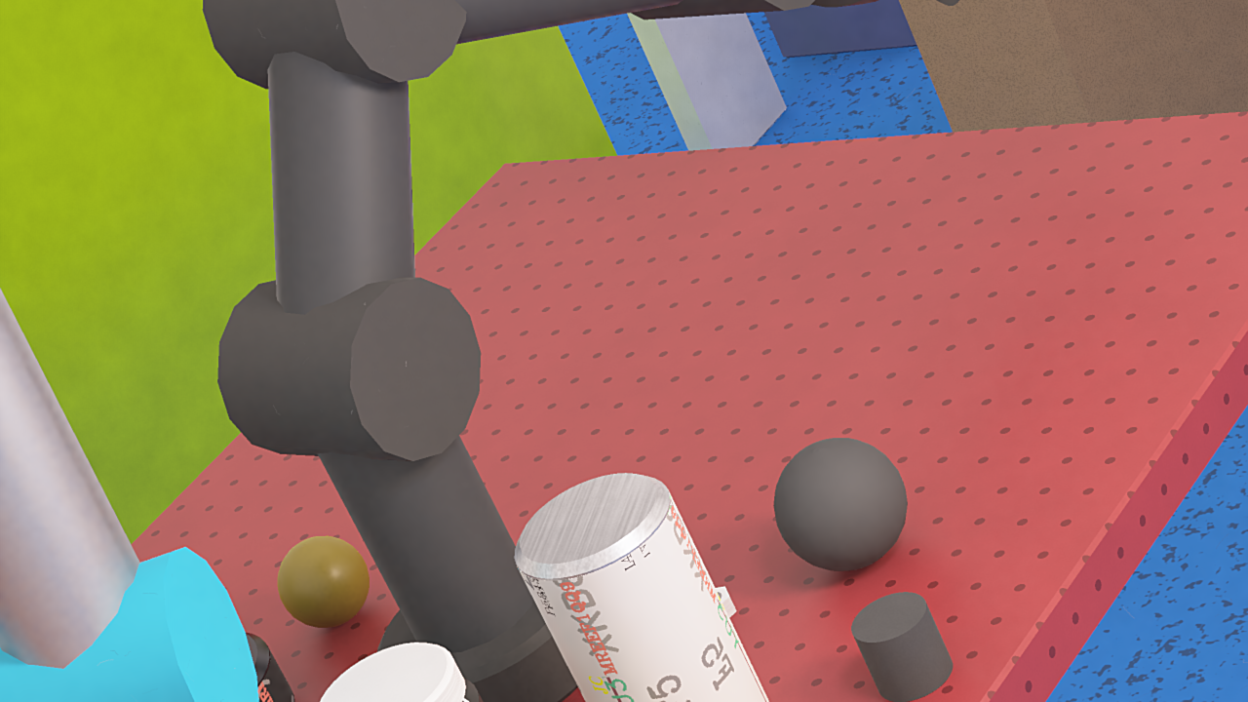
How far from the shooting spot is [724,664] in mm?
1366

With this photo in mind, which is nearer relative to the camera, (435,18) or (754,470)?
(435,18)

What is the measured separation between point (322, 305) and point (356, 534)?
0.29 meters

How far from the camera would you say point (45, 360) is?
9.703 ft

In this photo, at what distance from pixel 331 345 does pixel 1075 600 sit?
1.048ft

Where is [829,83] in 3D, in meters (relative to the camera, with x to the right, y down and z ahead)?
(0.211, -0.276, 3.574)

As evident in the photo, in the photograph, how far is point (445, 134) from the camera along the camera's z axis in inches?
131.69

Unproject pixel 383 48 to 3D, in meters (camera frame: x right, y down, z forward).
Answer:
(-0.097, -0.123, 1.407)

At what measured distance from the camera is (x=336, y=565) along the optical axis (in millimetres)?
1599

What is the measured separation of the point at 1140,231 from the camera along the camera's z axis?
1634 millimetres

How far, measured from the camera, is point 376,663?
1362 mm

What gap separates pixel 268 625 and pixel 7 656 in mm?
349

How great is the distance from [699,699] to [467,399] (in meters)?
0.17

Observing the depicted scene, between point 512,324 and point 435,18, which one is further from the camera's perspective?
point 512,324

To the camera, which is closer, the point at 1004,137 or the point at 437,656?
the point at 437,656

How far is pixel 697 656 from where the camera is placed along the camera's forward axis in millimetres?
1355

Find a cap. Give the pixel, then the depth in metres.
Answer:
[902, 646], 1.370 metres

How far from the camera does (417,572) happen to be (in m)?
1.47
